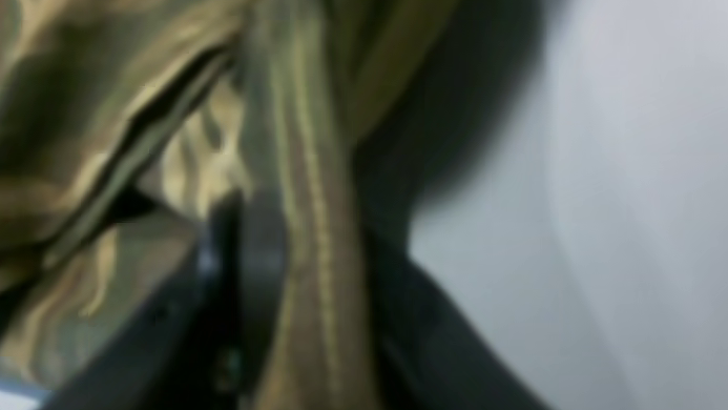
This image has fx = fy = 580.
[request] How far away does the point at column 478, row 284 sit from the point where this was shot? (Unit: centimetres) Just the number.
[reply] 13.6
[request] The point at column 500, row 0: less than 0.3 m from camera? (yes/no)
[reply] yes
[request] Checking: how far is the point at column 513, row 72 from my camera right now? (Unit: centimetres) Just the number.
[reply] 14.0
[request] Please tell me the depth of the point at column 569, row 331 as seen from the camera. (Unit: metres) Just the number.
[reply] 0.124
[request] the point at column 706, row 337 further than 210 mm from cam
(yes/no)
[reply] no
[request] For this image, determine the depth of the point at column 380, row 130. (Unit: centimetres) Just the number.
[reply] 14.6
